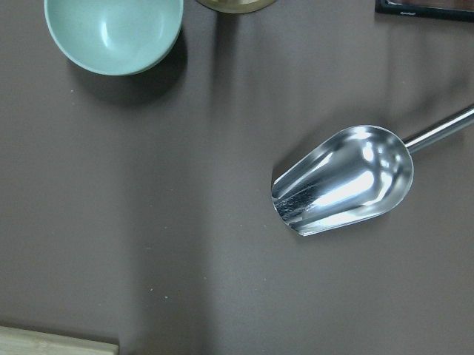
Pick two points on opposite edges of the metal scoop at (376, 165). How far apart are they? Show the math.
True span ≈ 9.1 cm
Opposite edges: (365, 126), (389, 210)
Span in the image = sqrt((389 - 365)^2 + (210 - 126)^2) = 87 px
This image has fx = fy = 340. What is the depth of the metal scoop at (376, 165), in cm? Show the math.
Depth = focal length * true span / span in the image = 340 * 9.1 / 87 = 35.6 cm
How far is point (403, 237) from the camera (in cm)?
39.6
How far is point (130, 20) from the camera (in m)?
0.38
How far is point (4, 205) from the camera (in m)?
0.40
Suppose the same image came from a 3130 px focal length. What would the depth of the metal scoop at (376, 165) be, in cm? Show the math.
Depth = focal length * true span / span in the image = 3130 * 9.1 / 87 = 327.4 cm
